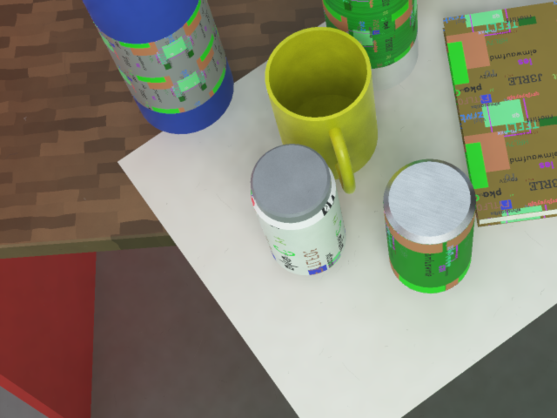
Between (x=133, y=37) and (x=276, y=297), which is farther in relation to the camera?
(x=276, y=297)

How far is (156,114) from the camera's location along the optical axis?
962 millimetres

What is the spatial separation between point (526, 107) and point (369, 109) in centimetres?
14.4

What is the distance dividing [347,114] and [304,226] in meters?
0.097

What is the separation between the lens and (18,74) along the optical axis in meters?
1.035

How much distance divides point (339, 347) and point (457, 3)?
1.082ft

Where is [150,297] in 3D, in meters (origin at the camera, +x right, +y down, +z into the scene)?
(-0.198, 0.136, 1.742)

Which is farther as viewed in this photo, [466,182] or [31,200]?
[31,200]

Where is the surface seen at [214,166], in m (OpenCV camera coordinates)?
(-0.055, -0.036, 0.973)

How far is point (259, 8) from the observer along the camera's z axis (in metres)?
1.028

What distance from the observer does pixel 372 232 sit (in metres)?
0.932

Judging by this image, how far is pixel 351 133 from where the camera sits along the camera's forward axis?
0.887 m

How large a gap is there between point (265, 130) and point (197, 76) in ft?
0.307

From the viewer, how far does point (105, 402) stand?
5.537 feet

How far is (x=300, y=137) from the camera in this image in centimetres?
88.7

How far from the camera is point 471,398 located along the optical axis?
5.318 ft

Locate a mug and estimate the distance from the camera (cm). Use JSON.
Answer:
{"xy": [324, 89], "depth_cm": 97.1}

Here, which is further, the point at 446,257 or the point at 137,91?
the point at 137,91
